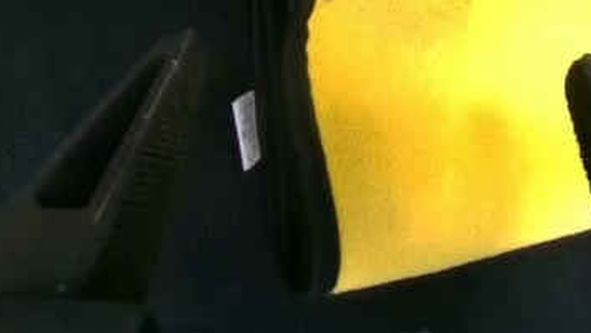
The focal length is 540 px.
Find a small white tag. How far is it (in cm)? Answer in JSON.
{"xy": [243, 109], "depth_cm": 18.4}
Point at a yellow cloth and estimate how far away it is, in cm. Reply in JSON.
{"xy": [461, 10], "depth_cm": 18.8}
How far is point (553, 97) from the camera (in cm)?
19.5
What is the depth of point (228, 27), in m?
0.18
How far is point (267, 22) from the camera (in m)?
0.18
